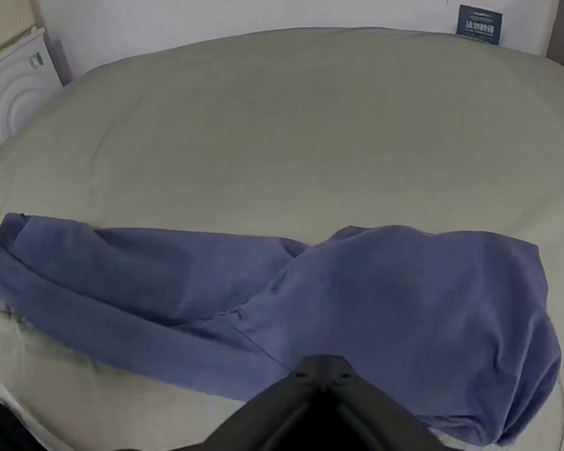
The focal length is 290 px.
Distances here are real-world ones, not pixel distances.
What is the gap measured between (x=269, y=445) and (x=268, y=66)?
641 millimetres

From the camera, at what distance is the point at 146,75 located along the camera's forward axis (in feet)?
2.331

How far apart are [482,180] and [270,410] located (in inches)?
12.66

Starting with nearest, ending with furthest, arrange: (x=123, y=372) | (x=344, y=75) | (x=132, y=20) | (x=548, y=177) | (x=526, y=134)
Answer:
(x=123, y=372) < (x=548, y=177) < (x=526, y=134) < (x=344, y=75) < (x=132, y=20)

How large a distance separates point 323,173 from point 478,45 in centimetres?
81.4

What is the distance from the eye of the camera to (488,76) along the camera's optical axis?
0.445 m

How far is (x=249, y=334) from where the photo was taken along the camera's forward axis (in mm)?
167

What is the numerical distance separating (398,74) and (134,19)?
117.0cm

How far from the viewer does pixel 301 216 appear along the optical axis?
0.895ft

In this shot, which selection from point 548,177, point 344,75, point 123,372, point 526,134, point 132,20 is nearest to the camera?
point 123,372

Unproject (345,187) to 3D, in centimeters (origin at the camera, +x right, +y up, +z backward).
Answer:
(6.5, 3.9, -28.9)

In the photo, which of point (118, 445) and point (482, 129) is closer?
point (118, 445)

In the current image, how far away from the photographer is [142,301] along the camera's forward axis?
21.8 centimetres

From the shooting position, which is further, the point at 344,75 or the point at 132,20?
the point at 132,20

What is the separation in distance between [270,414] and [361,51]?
2.360 feet

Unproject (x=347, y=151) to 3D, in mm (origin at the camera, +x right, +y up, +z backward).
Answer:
(76, 88, -326)

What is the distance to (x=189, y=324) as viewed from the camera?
0.200m

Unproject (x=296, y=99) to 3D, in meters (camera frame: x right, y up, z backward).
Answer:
(0.019, 0.203, -0.433)

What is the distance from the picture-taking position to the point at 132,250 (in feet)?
0.834

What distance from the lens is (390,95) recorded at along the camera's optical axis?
16.13 inches

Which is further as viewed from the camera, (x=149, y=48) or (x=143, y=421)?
(x=149, y=48)

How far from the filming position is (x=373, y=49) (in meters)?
0.590

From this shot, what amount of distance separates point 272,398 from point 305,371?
1.9cm
